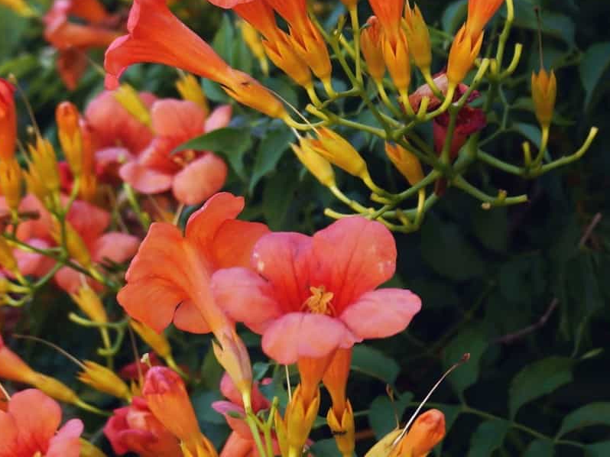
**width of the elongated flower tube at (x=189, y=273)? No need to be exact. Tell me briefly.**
The real-world width of the elongated flower tube at (x=189, y=273) is close to 4 cm.

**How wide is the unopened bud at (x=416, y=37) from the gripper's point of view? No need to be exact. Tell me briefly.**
Side to side, the width of the unopened bud at (x=416, y=37) is about 1 cm.

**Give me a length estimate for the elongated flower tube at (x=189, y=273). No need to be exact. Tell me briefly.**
The longest measurement of the elongated flower tube at (x=189, y=273) is around 7 cm.

